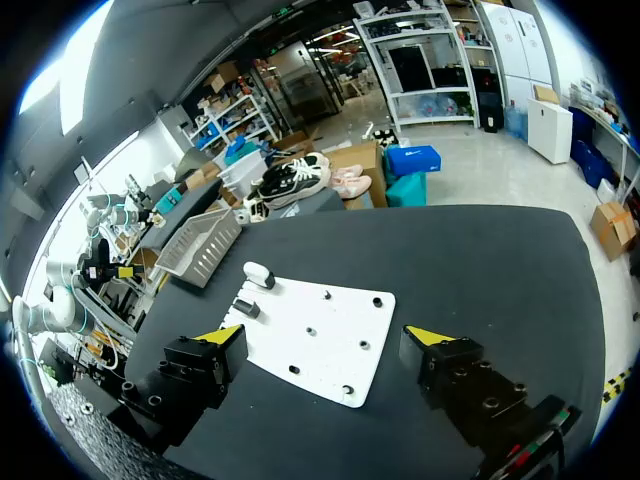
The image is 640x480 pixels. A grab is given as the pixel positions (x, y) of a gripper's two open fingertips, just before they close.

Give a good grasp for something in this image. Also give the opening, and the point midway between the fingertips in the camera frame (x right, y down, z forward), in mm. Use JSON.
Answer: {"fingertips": [[247, 322], [259, 302]], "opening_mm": 40, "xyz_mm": [-124, 107, 343]}

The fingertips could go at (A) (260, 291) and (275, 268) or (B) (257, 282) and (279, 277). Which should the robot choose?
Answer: A

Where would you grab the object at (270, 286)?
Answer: [[247, 289], [277, 265]]

